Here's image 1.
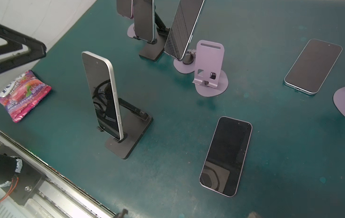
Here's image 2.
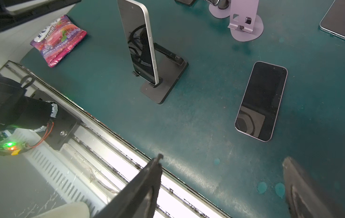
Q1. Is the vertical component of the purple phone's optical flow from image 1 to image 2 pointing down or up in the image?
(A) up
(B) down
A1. A

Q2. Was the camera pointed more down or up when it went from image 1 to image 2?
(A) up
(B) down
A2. B

